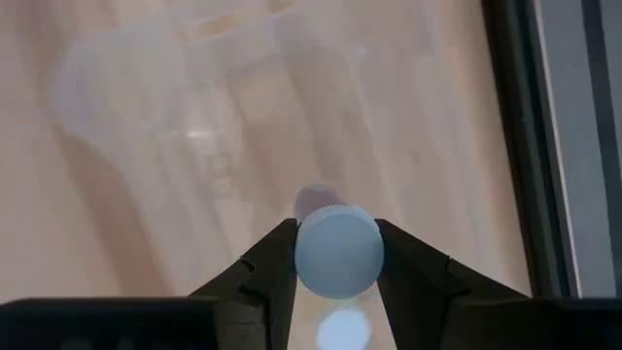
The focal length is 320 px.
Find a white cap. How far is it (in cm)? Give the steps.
Location: (338, 255)
Edge pixels: (339, 205), (339, 298)
Size in pixels = 298 - 205 = 93 px
Physical size ≈ 2.8 cm
Distance from the camera = focal length * physical size / size in pixels = 320 * 2.8 / 93 = 9.6 cm
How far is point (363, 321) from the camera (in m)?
0.23
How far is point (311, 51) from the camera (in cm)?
19.4
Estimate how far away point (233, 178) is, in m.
0.20
